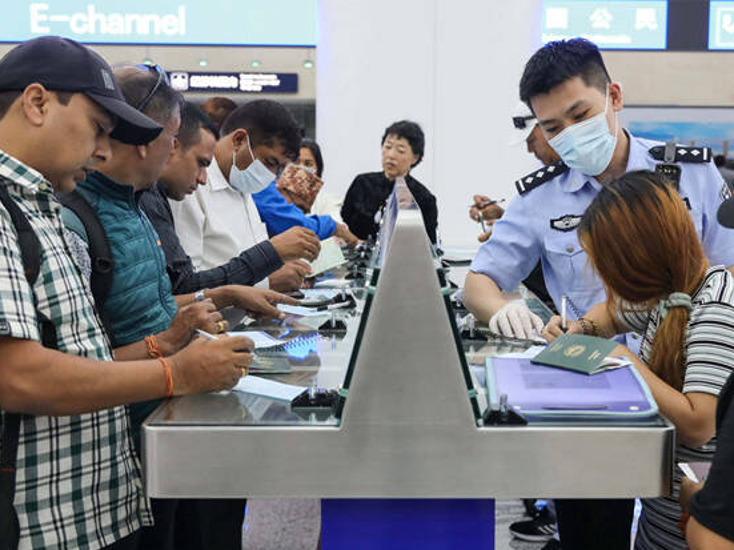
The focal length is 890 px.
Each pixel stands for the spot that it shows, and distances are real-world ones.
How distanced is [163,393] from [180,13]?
11.7 m

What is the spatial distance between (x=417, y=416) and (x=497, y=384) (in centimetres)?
25

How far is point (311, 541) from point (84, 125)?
2335 millimetres

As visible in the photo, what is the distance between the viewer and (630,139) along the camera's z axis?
247 cm

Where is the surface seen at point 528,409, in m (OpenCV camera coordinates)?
(0.25, 0.21, 1.37)

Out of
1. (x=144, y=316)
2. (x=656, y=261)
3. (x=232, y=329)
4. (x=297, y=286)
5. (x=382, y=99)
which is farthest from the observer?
(x=382, y=99)

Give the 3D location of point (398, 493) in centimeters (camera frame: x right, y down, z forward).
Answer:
(5, 33, 134)

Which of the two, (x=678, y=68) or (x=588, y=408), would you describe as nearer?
(x=588, y=408)

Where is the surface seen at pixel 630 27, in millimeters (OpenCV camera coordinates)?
(3783, -3554, 12510)

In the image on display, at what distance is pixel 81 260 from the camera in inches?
69.2

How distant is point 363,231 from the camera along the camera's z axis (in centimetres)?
541

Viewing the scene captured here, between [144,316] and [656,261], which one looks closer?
[656,261]

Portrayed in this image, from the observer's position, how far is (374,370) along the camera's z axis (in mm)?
1320

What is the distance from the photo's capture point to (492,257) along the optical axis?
8.16 feet

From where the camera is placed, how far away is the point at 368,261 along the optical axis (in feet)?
13.4

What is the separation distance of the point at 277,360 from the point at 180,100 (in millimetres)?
752

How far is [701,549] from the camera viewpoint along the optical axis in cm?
119

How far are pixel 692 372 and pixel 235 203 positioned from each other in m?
2.16

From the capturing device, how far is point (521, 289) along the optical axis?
328 centimetres

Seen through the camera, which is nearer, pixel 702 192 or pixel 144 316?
pixel 144 316

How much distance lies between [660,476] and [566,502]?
79cm

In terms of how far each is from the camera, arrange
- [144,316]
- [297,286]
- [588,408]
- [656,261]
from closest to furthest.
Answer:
1. [588,408]
2. [656,261]
3. [144,316]
4. [297,286]

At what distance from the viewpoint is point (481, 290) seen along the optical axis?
2378 mm
